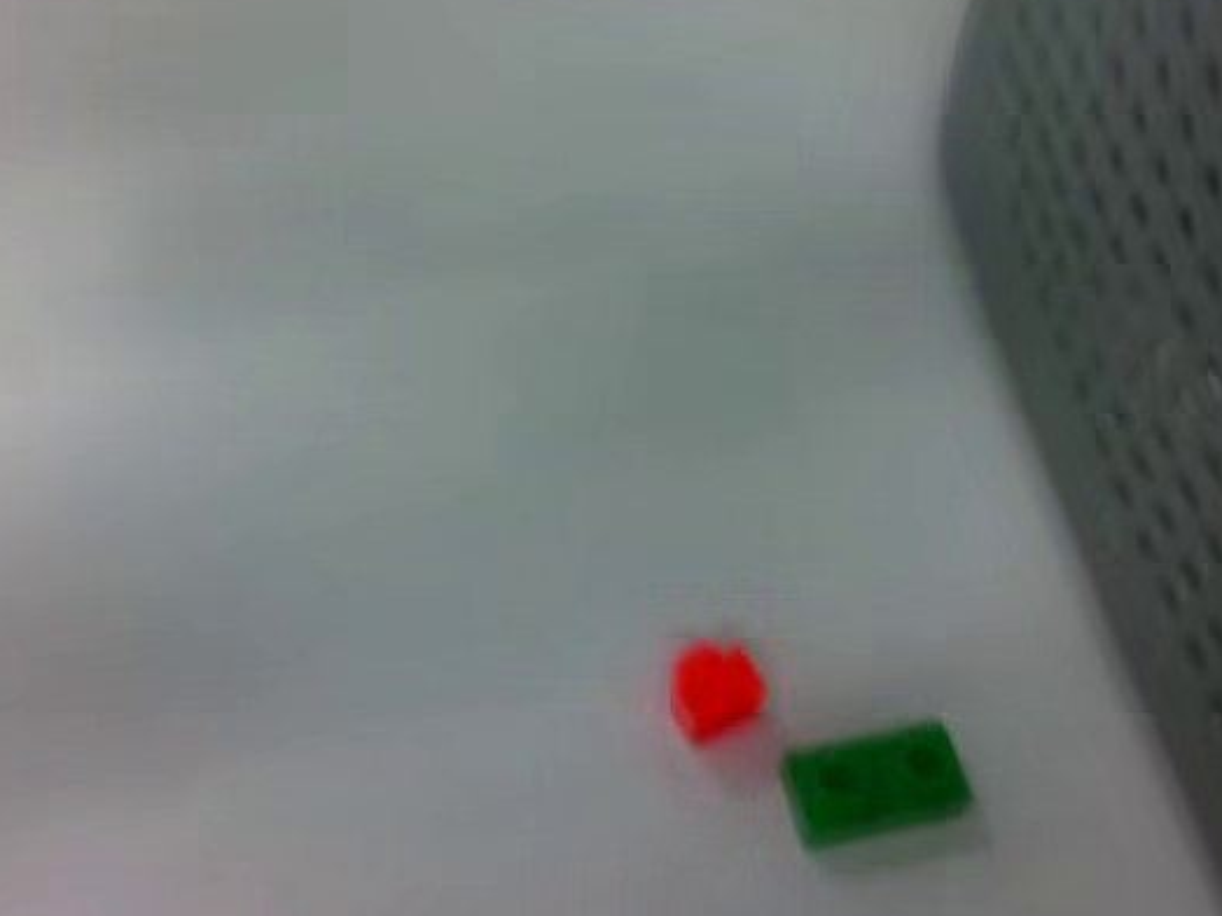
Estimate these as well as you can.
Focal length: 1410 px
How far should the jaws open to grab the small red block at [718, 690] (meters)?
0.018 meters.
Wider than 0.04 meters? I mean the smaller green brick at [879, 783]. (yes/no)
No.
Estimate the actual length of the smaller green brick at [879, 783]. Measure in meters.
0.034 meters.
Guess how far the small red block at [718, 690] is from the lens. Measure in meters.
0.281 meters.
